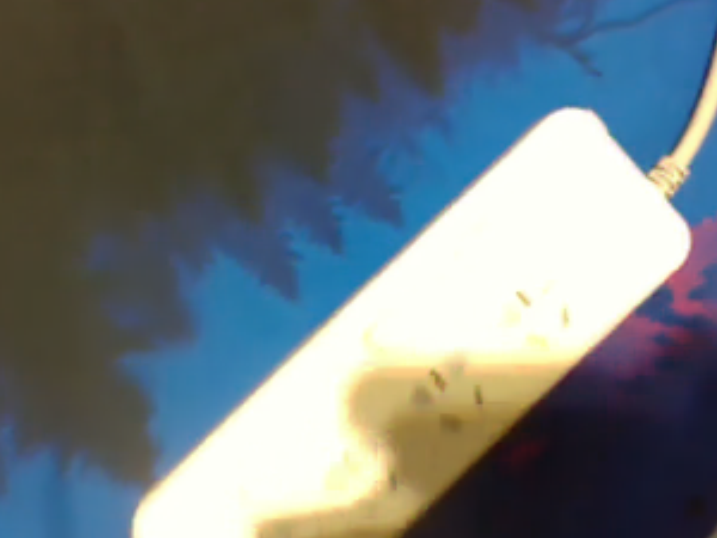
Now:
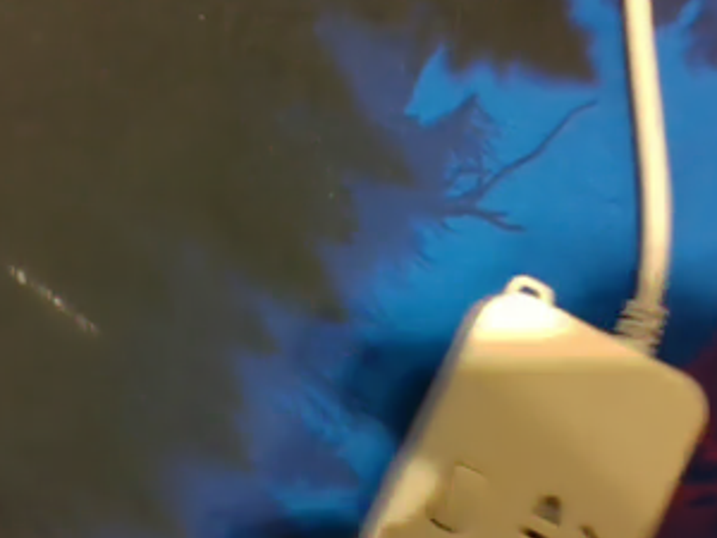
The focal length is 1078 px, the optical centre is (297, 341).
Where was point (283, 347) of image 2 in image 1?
[386, 100]
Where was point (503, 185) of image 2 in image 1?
[601, 36]
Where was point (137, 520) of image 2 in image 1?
[230, 190]
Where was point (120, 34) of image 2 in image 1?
out of view
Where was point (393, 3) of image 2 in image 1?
out of view
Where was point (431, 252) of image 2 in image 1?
[526, 68]
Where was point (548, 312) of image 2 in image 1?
[600, 134]
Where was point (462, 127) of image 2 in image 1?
out of view
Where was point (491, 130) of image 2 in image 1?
out of view
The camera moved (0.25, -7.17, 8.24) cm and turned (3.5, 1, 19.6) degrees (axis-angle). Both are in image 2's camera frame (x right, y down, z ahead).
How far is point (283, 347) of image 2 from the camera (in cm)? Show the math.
In image 1: (386, 100)
Lens distortion: small
Without the rotation = (386, 100) rotated by (-3.5, -1, -19.6) degrees = (293, 155)
Parallax in y = 155 - 347 = -192 px
Pixels from centre = 155 - 341 = -186 px
Depth = (focal length · move down - pixels from centre · move ahead) / parallax = (1078 · (-7.17) - (-186) · 8.24) / (-192) = (-7729.26 - (-1532.64)) / (-192) = -6196.62 / (-192) = 32.3 cm
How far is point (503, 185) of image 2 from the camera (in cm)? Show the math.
In image 1: (601, 36)
Lens distortion: small
Without the rotation = (601, 36) rotated by (-3.5, -1, -19.6) degrees = (470, 27)
Parallax in y = 27 - 185 = -158 px
Pixels from centre = 27 - 341 = -314 px
Depth = (focal length · move down - pixels from centre · move ahead) / parallax = (1078 · (-7.17) - (-314) · 8.24) / (-158) = (-7729.26 - (-2587.36)) / (-158) = -5141.9 / (-158) = 32.5 cm
